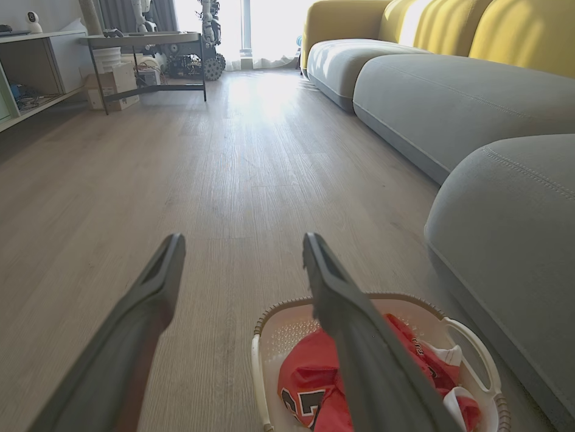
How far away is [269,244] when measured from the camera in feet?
2.778

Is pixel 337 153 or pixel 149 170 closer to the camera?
pixel 149 170

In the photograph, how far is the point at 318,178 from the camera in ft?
3.919

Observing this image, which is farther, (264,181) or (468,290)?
(264,181)

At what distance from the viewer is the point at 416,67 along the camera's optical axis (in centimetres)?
125.5

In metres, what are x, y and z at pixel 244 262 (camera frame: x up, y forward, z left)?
(-0.124, 0.782, 0.114)

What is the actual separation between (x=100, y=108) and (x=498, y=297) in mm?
2403

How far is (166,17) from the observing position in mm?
3005

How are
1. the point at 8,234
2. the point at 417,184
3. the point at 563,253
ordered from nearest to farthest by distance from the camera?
the point at 563,253 → the point at 8,234 → the point at 417,184

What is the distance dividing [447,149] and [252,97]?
1716 mm

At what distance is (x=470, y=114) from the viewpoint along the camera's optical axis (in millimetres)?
926

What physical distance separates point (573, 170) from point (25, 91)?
2314mm

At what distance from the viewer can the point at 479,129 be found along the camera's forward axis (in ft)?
2.958

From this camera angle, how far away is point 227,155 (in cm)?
136.6

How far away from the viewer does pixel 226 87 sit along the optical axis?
8.815 feet

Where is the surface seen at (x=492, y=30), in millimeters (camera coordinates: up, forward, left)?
(898, 1487, -993)

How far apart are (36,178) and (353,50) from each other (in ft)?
6.061

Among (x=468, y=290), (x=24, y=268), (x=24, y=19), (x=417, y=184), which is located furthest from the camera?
(x=24, y=19)

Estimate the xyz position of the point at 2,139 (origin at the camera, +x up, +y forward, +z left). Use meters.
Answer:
(0.444, 1.503, 1.663)

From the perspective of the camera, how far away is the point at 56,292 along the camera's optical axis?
661 mm

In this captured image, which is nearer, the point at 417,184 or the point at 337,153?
the point at 417,184

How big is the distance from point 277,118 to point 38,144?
139.3 cm

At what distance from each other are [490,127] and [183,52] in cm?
314.9
